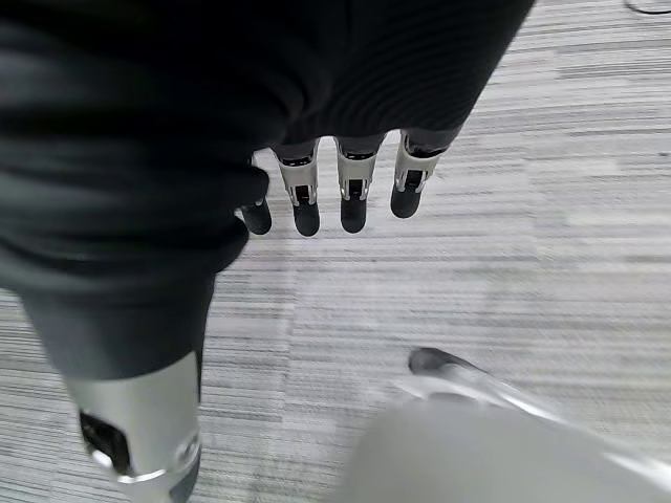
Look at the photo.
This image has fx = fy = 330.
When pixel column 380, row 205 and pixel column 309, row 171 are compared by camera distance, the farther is pixel column 380, row 205.
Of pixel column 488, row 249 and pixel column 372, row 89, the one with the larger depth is pixel column 488, row 249.
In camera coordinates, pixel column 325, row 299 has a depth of 0.657 m.
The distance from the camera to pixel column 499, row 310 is 0.584 m.
